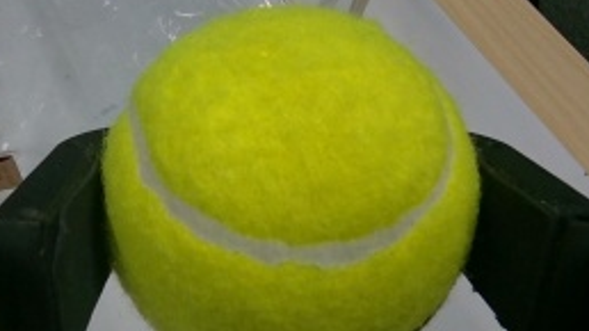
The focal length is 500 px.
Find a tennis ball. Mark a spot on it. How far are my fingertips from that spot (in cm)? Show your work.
Where the fingertips would meet: pixel (275, 160), depth ≈ 11.2 cm
Tennis ball: pixel (293, 183), depth ≈ 6.7 cm
Forward = object depth − fingertip depth = 6.7 − 11.2 = -4.5 cm
Right of the fingertips ≈ -0.1 cm
Down from the fingertips ≈ 0.0 cm
Total distance = √(forward² + right² + down²) = √((-4.5)² + (-0.1)² + 0.0²) = 4.5 cm
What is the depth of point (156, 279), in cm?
7.3
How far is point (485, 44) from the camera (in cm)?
38.9
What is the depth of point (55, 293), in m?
0.068
